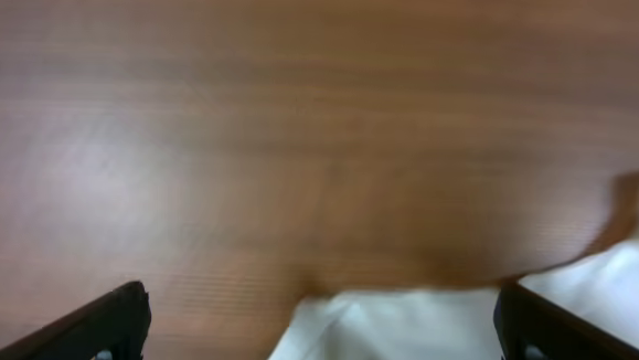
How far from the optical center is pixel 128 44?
0.685 feet

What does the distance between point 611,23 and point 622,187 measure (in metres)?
0.110

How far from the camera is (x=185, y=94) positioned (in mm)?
206

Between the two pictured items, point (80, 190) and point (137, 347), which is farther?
point (80, 190)

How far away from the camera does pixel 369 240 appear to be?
200mm

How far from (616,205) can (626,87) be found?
0.258 ft

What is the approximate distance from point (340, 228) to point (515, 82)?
0.471 ft

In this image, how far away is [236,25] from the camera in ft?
0.705

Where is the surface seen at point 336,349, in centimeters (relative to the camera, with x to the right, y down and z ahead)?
(0.9, 8.9, 19.0)

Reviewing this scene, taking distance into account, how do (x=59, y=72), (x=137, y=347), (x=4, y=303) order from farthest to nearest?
(x=59, y=72), (x=4, y=303), (x=137, y=347)

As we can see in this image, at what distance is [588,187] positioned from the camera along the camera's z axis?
21.3cm

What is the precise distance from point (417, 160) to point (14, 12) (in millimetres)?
250

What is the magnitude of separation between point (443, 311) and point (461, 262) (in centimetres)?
2.9

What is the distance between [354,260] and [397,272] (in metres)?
0.025

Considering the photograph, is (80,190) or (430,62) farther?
(430,62)

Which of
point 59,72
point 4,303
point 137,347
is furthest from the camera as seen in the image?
point 59,72

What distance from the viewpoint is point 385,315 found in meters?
0.194

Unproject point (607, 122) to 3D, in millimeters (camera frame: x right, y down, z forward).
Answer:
(182, -37, 220)

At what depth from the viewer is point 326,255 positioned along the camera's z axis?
0.646ft

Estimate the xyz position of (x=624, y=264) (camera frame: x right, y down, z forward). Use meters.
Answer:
(0.179, 0.050, 0.207)

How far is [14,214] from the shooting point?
19.1 centimetres

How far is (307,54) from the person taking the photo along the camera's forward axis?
215mm

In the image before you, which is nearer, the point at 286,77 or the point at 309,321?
the point at 309,321
